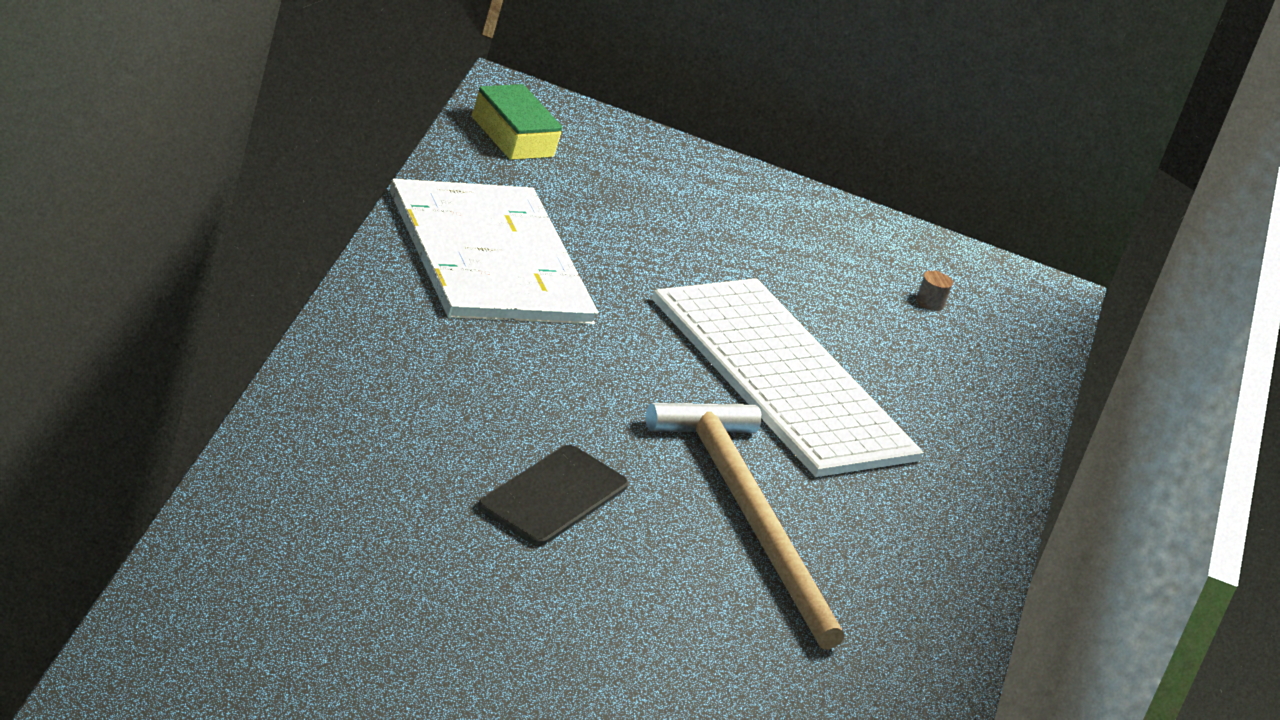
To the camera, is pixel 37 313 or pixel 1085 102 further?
pixel 1085 102

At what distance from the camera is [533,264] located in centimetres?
334.6

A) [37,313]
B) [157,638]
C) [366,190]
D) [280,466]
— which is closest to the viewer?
[157,638]

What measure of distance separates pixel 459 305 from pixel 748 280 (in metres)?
0.345

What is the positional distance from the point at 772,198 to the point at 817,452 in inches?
19.80

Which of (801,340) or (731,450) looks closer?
(731,450)

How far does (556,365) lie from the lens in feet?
10.594

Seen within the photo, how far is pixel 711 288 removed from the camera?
339.5 centimetres

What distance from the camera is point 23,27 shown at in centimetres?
280.0

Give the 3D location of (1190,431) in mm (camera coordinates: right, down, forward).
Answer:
(442, 57, 2690)

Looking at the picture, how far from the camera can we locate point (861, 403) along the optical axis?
3.290 meters

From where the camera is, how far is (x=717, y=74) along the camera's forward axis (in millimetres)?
3789

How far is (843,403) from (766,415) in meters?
0.090

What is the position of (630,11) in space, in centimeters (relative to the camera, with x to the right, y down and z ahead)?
(-1.1, -39.3, 377.8)

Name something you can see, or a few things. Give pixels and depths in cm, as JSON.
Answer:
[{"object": "keyboard", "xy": [787, 377], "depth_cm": 329.3}, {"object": "book", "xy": [492, 252], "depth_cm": 334.4}]

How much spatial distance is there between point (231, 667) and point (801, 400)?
0.761m

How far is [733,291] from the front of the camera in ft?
11.174

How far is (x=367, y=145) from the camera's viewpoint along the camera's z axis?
17.494 ft
